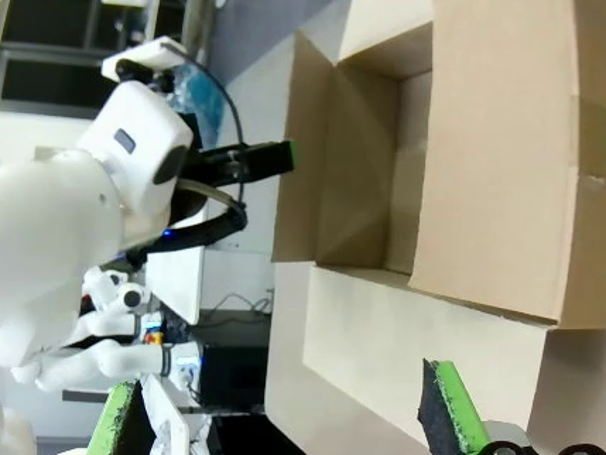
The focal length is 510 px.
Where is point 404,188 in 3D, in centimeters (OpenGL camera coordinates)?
(12.7, 4.9, -63.4)

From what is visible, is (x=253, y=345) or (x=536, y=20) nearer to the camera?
(x=536, y=20)

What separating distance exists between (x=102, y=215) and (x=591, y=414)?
16.12 inches

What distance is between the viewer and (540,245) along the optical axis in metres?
0.32

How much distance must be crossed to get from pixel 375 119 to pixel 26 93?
5258 mm

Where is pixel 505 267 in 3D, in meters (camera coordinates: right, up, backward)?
(0.144, -0.027, -0.348)

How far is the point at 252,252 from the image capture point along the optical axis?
3.28 metres

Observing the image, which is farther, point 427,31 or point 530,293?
point 427,31

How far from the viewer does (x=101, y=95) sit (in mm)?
5099

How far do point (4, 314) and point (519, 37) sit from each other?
39.1 centimetres

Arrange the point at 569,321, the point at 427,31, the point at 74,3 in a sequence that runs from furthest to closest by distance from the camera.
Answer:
the point at 74,3
the point at 427,31
the point at 569,321

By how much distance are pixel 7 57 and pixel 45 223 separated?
5582 millimetres

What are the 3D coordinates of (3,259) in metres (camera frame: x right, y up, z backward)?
(-0.173, -0.016, -0.264)

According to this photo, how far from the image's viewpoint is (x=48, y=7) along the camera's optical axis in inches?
188.42

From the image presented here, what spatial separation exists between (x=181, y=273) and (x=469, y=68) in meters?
1.75

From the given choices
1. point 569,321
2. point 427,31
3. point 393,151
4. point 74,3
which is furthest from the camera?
point 74,3

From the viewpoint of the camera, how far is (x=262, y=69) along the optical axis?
3.55m

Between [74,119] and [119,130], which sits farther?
[74,119]

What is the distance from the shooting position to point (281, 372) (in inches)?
36.09

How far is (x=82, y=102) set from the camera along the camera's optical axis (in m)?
5.03

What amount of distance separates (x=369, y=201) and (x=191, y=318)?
1.32m

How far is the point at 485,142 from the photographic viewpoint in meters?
0.36

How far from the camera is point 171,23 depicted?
513.0cm
